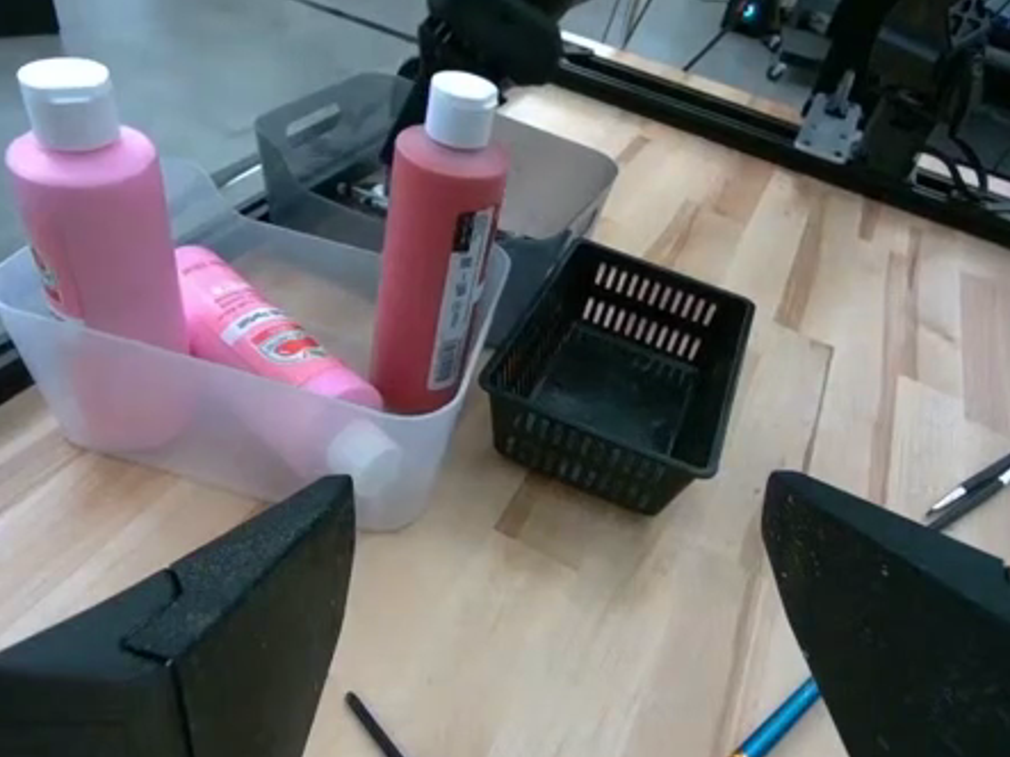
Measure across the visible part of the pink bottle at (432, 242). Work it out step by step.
Physical span ≈ 4.5 cm
Opposite edges: (386, 235), (487, 251)
Apparent span = √((487 − 386)² + (251 − 235)²) = 102 px
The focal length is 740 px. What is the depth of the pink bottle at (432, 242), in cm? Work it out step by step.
Depth = focal length × physical span ÷ apparent span = 740 × 4.5 ÷ 102 = 32.6 cm
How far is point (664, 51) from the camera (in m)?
3.53
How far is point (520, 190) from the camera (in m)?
0.51
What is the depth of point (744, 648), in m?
0.31
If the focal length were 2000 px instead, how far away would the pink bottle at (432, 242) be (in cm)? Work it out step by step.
Depth = focal length × physical span ÷ apparent span = 2000 × 4.5 ÷ 102 = 88.2 cm
